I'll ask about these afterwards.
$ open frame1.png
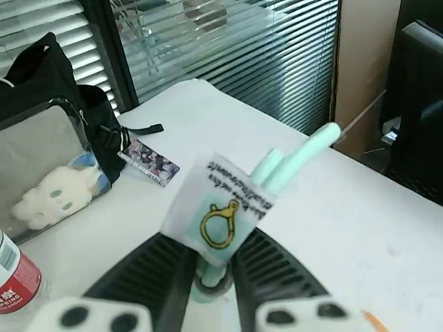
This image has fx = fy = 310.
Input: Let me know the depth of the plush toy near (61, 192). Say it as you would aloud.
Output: Forty-six centimetres.
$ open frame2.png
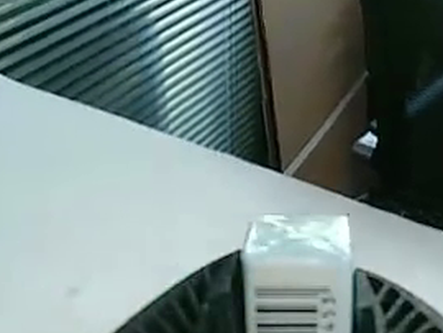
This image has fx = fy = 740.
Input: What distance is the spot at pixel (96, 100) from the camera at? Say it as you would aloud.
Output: One hundred sixteen centimetres.
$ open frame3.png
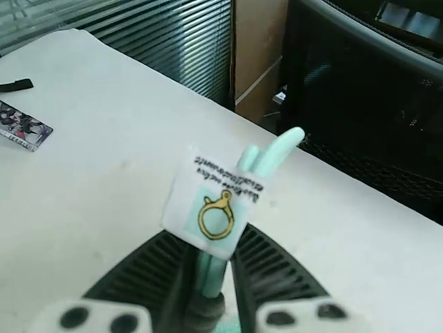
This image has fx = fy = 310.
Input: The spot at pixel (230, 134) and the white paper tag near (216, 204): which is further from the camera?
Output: The spot at pixel (230, 134).
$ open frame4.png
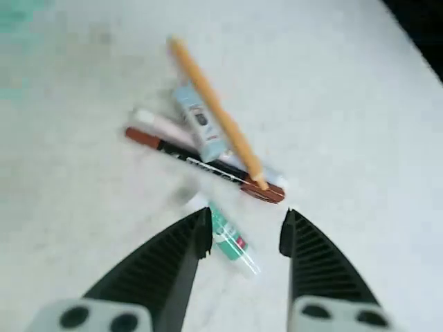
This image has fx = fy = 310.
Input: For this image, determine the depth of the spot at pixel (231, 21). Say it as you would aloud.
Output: Twenty-eight centimetres.
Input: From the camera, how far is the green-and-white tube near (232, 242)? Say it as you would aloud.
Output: Twenty-four centimetres.
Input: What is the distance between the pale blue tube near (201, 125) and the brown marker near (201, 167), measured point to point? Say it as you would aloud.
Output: Three centimetres.
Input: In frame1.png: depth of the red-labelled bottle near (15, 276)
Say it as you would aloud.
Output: Thirty-six centimetres.
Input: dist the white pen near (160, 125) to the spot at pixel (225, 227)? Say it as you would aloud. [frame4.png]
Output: Nine centimetres.
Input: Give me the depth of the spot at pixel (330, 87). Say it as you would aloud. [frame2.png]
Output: One hundred fifty-one centimetres.
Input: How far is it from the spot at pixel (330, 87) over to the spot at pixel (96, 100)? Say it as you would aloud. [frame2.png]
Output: Fifty-five centimetres.
